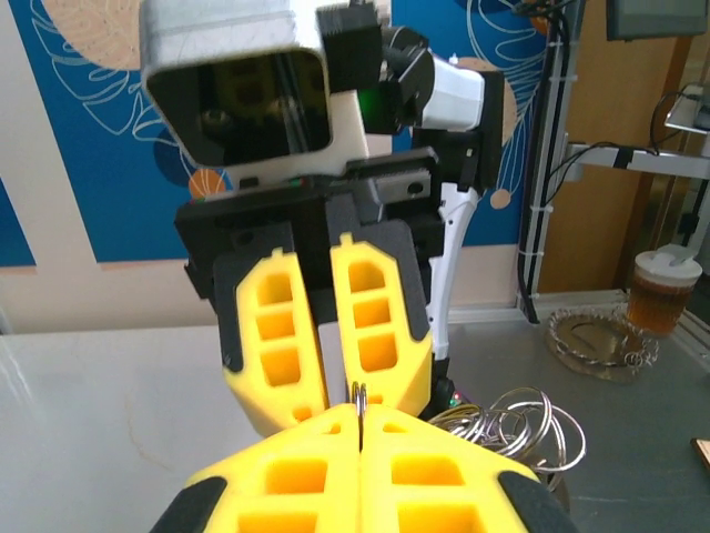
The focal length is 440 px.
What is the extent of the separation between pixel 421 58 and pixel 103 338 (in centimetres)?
78.2

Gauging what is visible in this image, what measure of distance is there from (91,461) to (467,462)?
2.120ft

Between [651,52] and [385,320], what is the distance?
39.64 inches

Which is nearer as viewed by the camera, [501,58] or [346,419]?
[346,419]

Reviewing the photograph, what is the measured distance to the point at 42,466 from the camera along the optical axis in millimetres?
551

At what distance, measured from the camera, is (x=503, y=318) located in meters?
0.803

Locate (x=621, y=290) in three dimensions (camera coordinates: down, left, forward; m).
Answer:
(0.049, -0.533, 0.867)

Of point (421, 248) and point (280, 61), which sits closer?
point (280, 61)

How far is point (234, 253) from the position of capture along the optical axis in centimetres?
13.9

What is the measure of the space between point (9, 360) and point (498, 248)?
2.902 feet

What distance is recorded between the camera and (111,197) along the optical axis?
0.740 m

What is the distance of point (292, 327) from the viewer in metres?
0.129

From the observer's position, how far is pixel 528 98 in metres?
0.684

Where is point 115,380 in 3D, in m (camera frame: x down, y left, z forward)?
(0.183, 0.385, 0.694)

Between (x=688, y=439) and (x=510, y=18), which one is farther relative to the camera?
(x=510, y=18)

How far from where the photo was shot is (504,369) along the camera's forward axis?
2.235ft

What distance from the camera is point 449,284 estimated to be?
1.598ft

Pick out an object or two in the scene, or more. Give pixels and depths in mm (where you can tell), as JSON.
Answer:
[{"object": "drink", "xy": [661, 293], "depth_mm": 696}, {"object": "glass dish", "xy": [592, 339]}]
